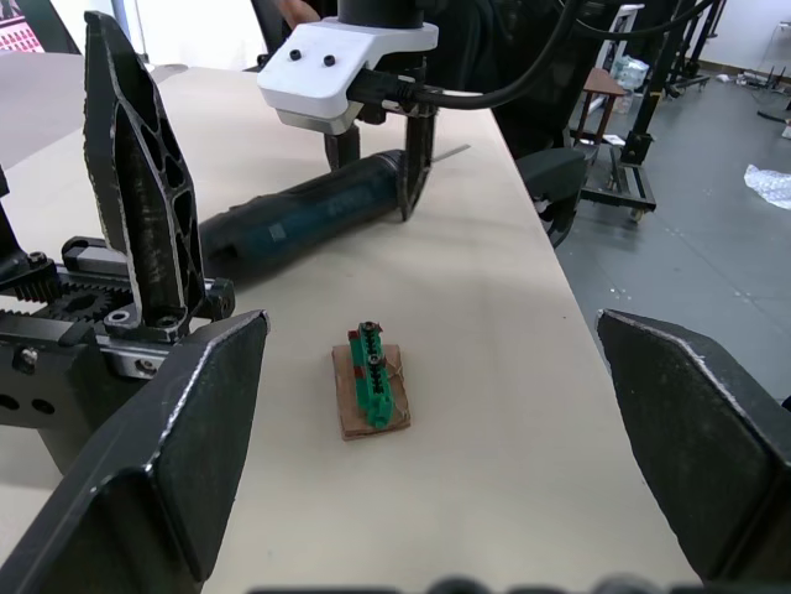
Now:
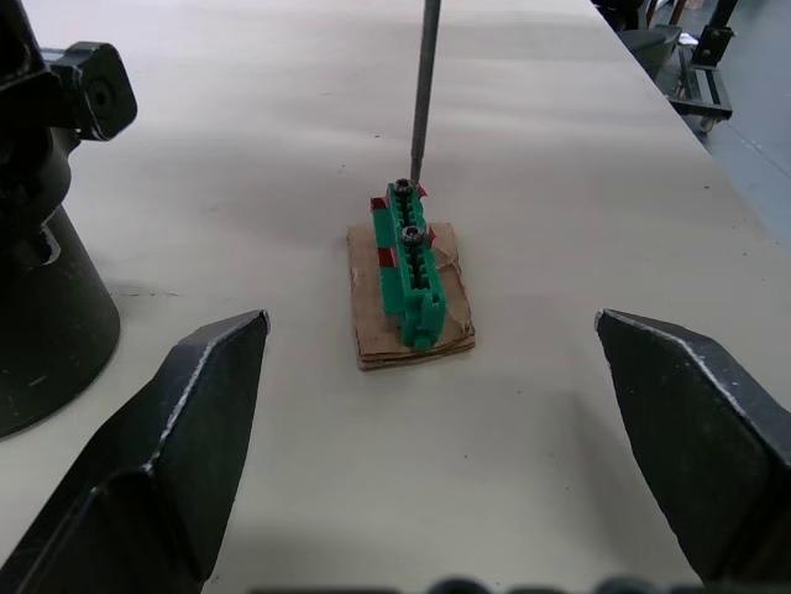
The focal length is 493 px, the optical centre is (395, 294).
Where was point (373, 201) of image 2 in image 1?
[350, 332]
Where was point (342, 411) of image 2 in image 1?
[333, 465]
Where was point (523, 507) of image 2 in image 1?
[433, 515]
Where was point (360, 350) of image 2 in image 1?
[343, 428]
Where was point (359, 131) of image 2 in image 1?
[337, 272]
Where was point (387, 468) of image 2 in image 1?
[359, 496]
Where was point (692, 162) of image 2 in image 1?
[560, 297]
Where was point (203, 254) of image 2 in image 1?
hidden
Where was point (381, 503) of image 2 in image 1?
[356, 514]
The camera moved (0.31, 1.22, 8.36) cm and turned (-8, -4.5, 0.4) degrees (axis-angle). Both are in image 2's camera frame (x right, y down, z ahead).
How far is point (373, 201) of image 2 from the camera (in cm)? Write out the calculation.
Same point in image 1: (350, 332)
Lens distortion: small
With the camera's turn undone = (350, 332) rotated by (8, 4.5, -0.4) degrees = (389, 263)
Shift in y = 263 - 201 = 62 px
Pixels from centre = 263 - 294 = -31 px
Depth = (focal length * move down - pixels from centre * move ahead) / shift = (493 * 1.22 - (-31) * 8.36) / 62 = (601.46 - (-259.16)) / 62 = 860.62 / 62 = 13.9 cm
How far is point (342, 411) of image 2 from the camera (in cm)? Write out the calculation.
Same point in image 1: (333, 465)
Lens distortion: small
With the camera's turn undone = (333, 465) rotated by (8, 4.5, -0.4) degrees = (375, 390)
Shift in x = 375 - 342 = 33 px
Pixels from centre = 375 - 395 = -20 px
Depth = (focal length * move right - pixels from centre * move ahead) / shift = (493 * 0.31 - (-20) * 8.36) / 33 = (152.83 - (-167.2)) / 33 = 320.03 / 33 = 9.7 cm
